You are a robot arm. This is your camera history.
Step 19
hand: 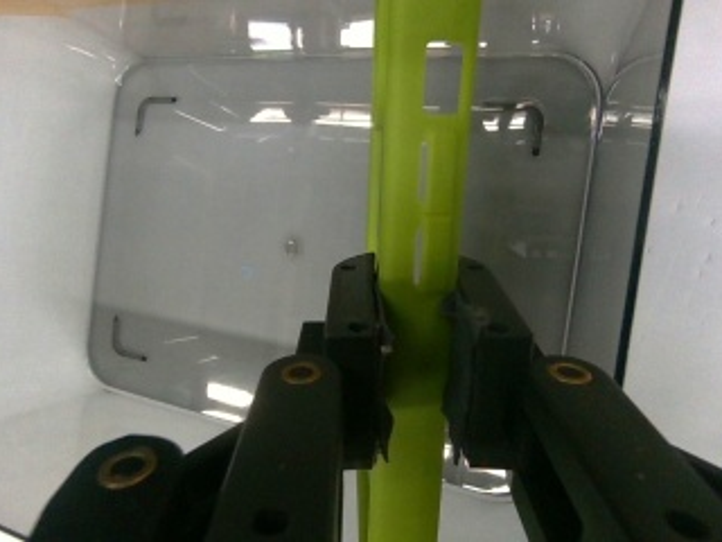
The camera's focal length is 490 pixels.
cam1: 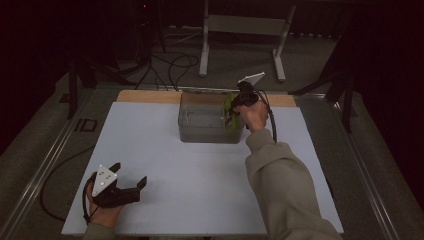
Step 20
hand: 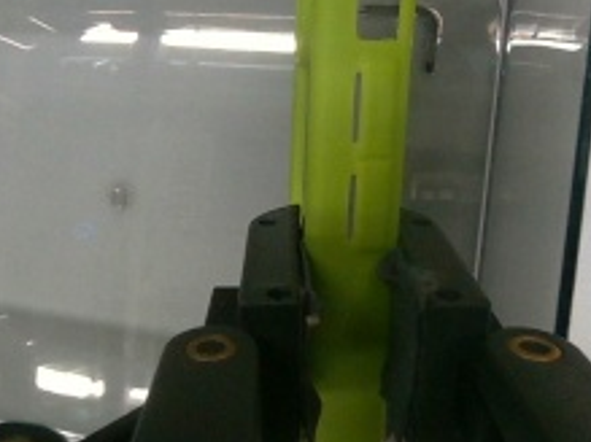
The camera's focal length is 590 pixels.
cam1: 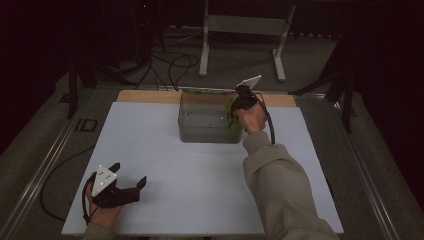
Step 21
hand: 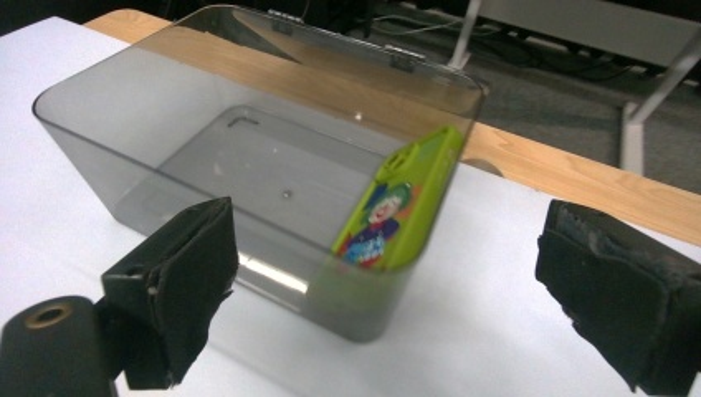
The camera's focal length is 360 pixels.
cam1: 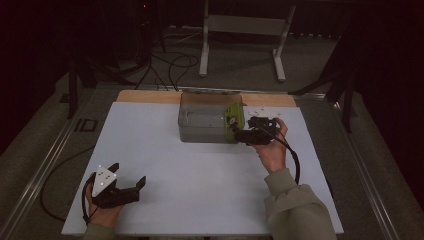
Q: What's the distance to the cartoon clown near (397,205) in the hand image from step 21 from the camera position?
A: Roughly 23 centimeters.
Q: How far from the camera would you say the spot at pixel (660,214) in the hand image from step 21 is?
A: The spot at pixel (660,214) in the hand image from step 21 sits about 33 centimeters away.
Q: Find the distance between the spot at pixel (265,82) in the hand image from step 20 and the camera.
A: The depth is 18 centimeters.
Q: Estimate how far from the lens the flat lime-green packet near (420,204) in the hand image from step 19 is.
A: The depth is 9 centimeters.
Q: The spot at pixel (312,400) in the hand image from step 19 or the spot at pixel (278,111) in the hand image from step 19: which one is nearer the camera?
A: I'd say the spot at pixel (312,400) in the hand image from step 19.
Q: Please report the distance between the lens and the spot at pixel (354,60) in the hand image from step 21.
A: About 28 centimeters.
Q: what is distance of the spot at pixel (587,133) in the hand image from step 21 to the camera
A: That's 144 centimeters.
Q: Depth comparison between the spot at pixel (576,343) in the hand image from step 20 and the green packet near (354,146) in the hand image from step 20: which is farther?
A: The spot at pixel (576,343) in the hand image from step 20, by depth.
